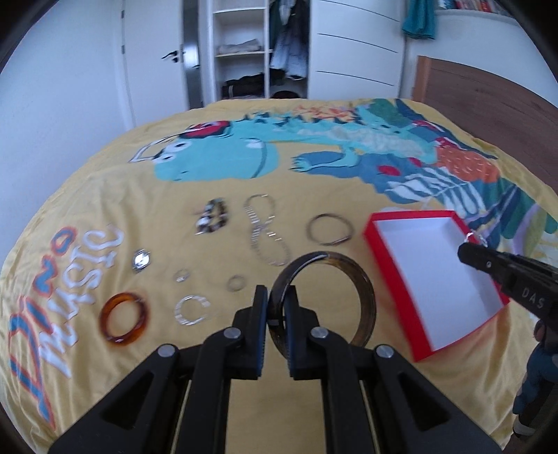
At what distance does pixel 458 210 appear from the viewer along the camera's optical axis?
1.149 ft

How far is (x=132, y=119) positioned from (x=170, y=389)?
8.353ft

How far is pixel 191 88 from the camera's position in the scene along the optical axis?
142.5cm

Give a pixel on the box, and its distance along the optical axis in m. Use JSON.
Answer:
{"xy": [432, 265], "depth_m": 0.263}

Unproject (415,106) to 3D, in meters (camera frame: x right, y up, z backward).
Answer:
(0.677, 0.624, -0.736)

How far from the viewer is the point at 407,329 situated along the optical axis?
0.192 meters

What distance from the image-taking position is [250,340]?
7.5 centimetres

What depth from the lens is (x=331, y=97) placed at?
126.3 cm

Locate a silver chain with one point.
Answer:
(264, 231)

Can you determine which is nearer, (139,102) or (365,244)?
(365,244)

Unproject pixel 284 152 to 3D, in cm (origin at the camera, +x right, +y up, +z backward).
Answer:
(2.0, 20.4, -50.2)

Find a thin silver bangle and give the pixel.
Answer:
[330, 229]

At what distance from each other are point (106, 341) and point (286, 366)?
215 millimetres

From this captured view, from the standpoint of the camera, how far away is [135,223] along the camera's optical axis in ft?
1.072

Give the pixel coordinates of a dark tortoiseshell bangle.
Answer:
[363,293]

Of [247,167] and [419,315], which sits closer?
[419,315]

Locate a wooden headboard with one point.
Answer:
[488,91]

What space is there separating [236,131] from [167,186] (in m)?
0.329

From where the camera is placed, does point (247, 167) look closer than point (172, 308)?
No

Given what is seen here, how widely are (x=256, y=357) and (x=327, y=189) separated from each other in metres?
0.361

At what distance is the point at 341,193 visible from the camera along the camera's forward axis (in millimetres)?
379

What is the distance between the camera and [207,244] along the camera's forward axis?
11.63 inches

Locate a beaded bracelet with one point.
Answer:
(212,220)
